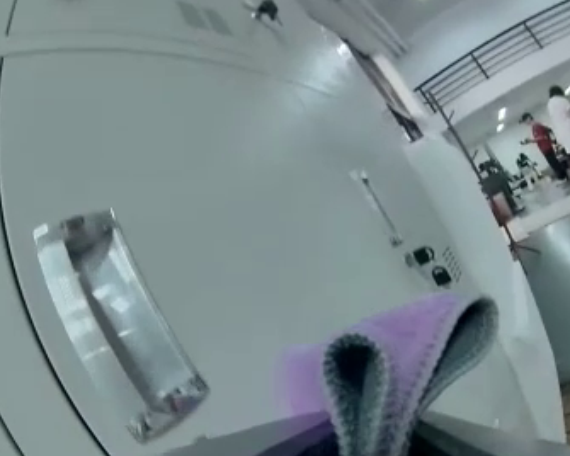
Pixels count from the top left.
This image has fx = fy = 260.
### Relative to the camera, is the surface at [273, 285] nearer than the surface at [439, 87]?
Yes

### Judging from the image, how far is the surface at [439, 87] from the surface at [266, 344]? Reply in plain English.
Roughly 653.4 centimeters.

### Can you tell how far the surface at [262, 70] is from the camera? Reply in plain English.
It's 30.6 centimeters away.

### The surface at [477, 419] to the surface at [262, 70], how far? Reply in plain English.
It comes to 53.2 centimeters.

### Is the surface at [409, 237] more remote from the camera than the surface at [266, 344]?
Yes

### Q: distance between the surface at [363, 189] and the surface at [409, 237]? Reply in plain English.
It comes to 9.8 centimeters.

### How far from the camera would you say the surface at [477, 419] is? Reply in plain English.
About 21.4 centimeters from the camera.

